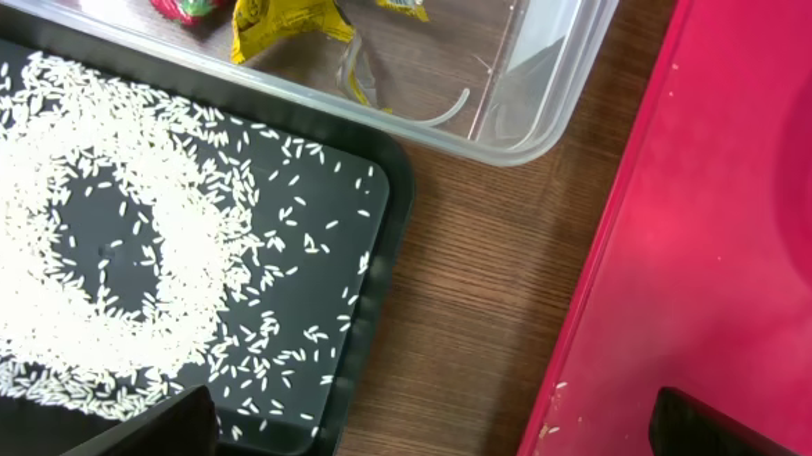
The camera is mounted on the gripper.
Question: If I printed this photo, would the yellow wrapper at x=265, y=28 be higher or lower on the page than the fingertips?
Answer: higher

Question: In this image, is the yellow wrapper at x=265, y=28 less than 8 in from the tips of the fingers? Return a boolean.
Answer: true

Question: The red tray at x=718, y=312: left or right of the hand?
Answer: right

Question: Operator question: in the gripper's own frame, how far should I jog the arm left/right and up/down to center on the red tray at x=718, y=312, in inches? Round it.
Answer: right 7 / down 3

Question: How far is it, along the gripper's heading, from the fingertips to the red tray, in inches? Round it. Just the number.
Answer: 6

